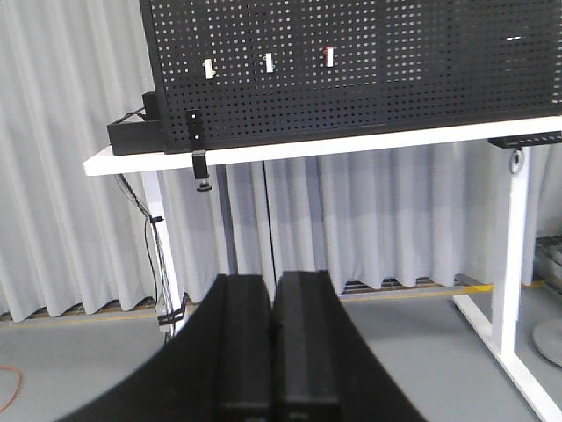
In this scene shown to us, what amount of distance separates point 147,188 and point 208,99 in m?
0.40

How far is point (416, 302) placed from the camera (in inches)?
71.12

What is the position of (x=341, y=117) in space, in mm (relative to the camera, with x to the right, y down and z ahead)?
(157, -168, 968)

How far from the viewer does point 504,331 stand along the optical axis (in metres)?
1.41

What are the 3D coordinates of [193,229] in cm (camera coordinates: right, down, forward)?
(-32.3, 15.6, 181.6)

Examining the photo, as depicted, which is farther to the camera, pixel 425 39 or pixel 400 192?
pixel 400 192

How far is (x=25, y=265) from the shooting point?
189.4cm

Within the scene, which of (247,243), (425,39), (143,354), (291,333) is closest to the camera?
(291,333)

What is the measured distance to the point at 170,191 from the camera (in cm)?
175.2

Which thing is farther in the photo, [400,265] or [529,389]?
[400,265]

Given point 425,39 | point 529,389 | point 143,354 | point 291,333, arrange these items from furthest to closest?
point 143,354 → point 529,389 → point 425,39 → point 291,333

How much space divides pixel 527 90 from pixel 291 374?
3.535ft

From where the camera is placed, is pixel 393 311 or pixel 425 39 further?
pixel 393 311

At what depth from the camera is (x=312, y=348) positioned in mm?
86

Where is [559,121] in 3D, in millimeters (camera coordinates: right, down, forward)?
(632, -156, 954)

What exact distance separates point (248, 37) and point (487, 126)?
0.56m

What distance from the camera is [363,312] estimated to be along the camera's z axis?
1.78 metres

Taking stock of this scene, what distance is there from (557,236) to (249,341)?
228.8 centimetres

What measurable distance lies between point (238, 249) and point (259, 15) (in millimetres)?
1078

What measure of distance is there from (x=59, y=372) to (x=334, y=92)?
4.636 feet

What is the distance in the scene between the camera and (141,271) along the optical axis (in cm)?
190.2

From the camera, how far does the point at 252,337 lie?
0.09 meters

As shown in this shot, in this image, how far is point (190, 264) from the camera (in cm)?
184.2
